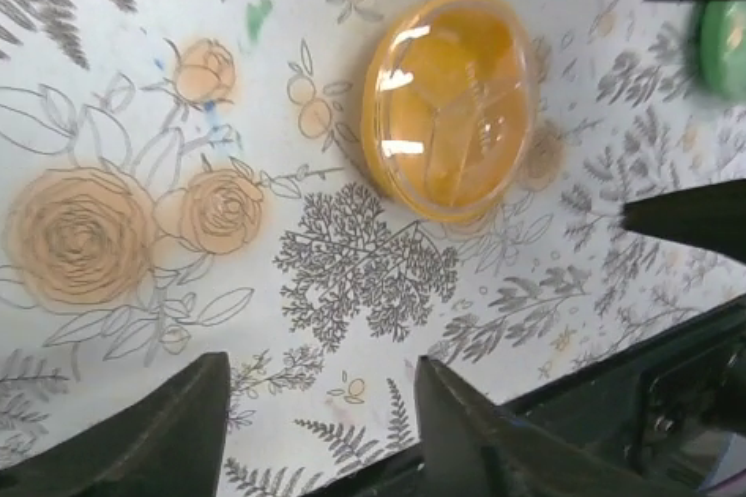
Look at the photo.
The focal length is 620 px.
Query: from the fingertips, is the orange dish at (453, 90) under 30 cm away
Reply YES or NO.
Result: YES
